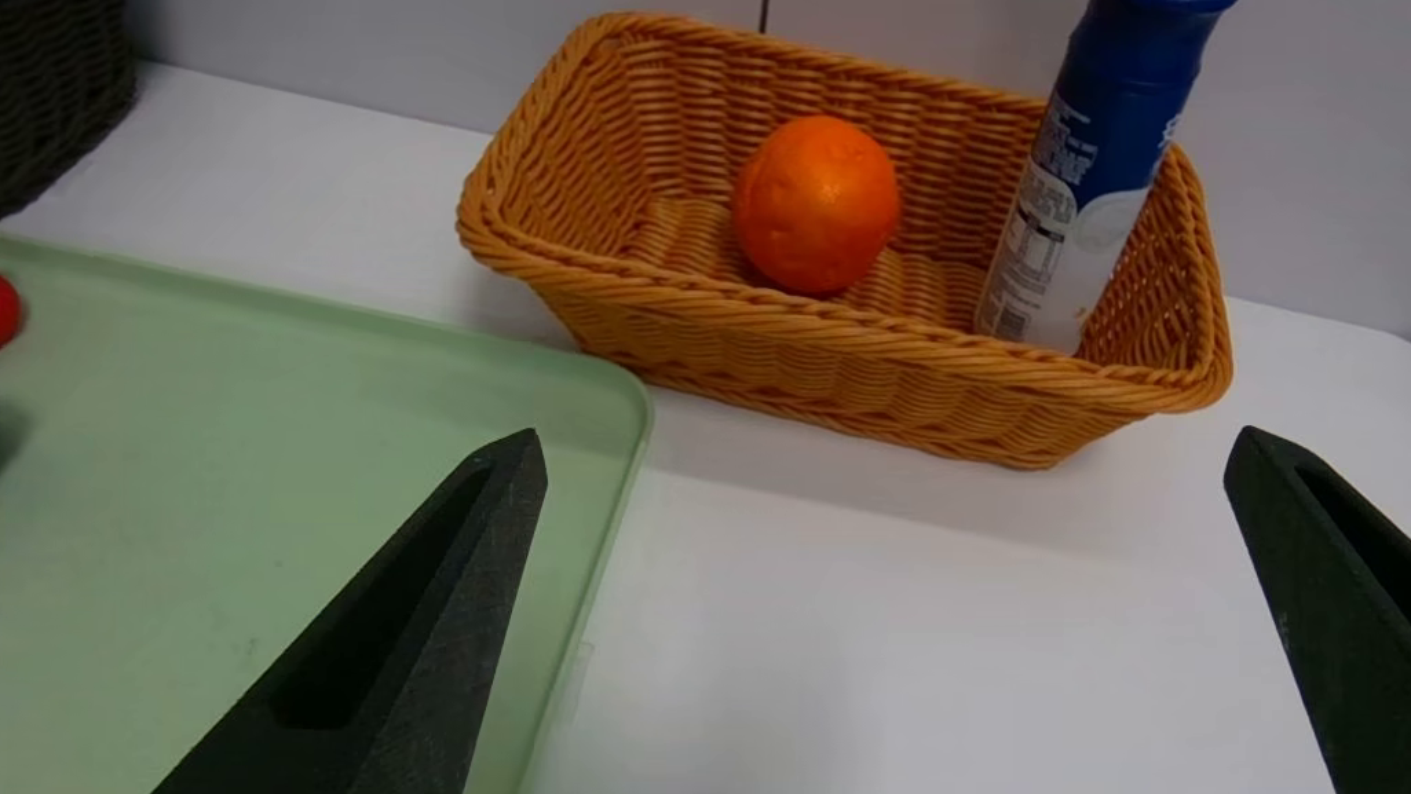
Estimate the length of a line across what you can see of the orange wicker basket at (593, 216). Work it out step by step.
Physical size ≈ 29.1 cm
Edge pixels: (482, 158), (1227, 333)
Size in the image = √((1227 - 482)² + (333 - 158)²) = 765 px
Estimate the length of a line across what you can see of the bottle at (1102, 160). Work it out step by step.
Physical size ≈ 4.5 cm
Edge pixels: (1038, 132), (1150, 182)
Size in the image = √((1150 - 1038)² + (182 - 132)²) = 123 px
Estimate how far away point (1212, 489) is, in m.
0.41
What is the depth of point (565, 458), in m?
0.36
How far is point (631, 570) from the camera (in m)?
0.34
